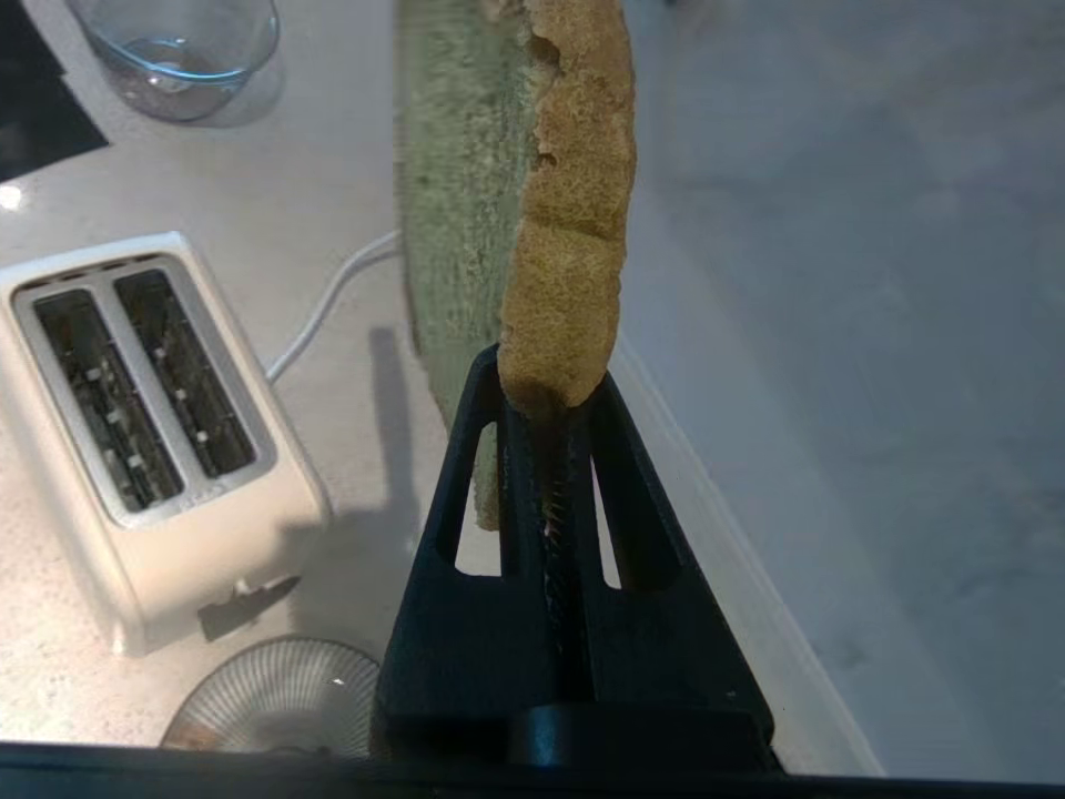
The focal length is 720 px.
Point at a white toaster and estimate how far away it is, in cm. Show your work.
Position in the image: (142, 432)
Endpoints: (77, 250), (231, 605)
Size in pixels = √((231 − 77)² + (605 − 250)²) = 387 px
Physical size ≈ 21.6 cm
Distance from the camera = focal length × physical size / size in pixels = 720 × 21.6 / 387 = 40.2 cm
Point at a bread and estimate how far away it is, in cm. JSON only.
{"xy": [569, 223], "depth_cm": 8.3}
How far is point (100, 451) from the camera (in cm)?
37.1
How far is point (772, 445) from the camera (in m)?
0.645
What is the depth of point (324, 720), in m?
0.510
